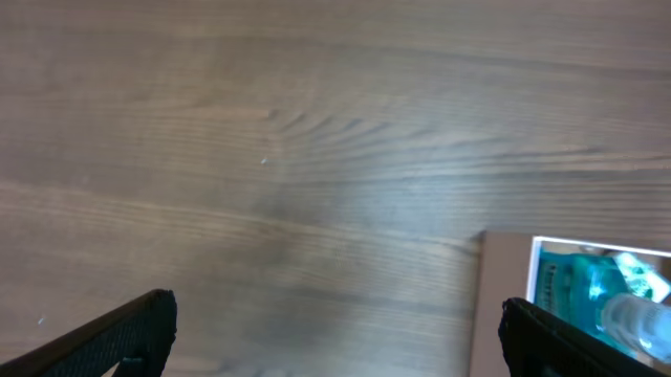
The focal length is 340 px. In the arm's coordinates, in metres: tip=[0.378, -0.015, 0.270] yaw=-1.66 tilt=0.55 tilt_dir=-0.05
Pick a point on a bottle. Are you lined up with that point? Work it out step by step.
Bottle: pixel (634, 317)
Going straight down, the gripper lands at: (341, 243)
Error right in the picture ≈ 0.169 m
Error up in the picture ≈ -0.029 m
Picture right, in the arm's axes = (cos(yaw), sin(yaw)) = (cos(-1.66), sin(-1.66)) = (-0.089, -0.996)
Picture up, in the arm's axes = (-sin(yaw), cos(yaw)) = (0.996, -0.089)
Move = error right × picture right + error up × picture up = 0.169 × (-0.089, -0.996) + (-0.029) × (0.996, -0.089) = (-0.044, -0.166) m
Goal = tip + move = (0.378, -0.015) + (-0.044, -0.166) = (0.334, -0.181) m
Length of the move = √((-0.044)² + (-0.166)²) = 0.172 m
Lined up (within 0.02 m)? 0.172 ≥ 0.02, so no
